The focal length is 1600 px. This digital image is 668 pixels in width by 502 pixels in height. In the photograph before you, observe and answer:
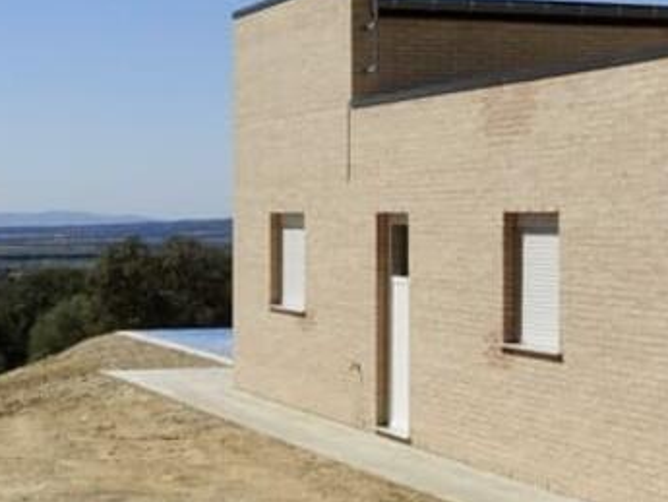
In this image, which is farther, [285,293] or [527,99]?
[285,293]

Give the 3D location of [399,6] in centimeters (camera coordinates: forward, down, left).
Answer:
(1799, -276, -74)

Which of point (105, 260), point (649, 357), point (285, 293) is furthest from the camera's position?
point (105, 260)

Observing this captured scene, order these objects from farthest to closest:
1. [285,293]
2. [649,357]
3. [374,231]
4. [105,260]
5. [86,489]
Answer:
[105,260]
[285,293]
[374,231]
[86,489]
[649,357]

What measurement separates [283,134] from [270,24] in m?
1.56

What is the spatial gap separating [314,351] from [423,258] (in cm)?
369

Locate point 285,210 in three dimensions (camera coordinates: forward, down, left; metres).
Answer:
(20.80, -0.53, 0.63)

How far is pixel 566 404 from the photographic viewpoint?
45.2 feet

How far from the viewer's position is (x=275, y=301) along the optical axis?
21.5 m

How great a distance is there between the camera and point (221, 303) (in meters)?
57.6

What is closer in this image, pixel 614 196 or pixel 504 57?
pixel 614 196

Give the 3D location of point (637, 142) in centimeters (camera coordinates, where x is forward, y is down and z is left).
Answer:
(1258, -86, -241)

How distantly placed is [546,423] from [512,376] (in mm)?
760

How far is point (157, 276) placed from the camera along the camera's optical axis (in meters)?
57.2

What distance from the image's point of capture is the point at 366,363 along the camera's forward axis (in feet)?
60.0

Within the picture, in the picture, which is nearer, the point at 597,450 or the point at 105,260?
the point at 597,450

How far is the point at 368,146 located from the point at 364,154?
0.48 ft

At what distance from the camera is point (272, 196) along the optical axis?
69.6 feet

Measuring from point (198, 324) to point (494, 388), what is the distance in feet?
134

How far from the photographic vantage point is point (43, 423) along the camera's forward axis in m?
20.7

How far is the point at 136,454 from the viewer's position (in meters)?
17.4

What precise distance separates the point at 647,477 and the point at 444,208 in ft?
14.4

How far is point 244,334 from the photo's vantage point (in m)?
22.4
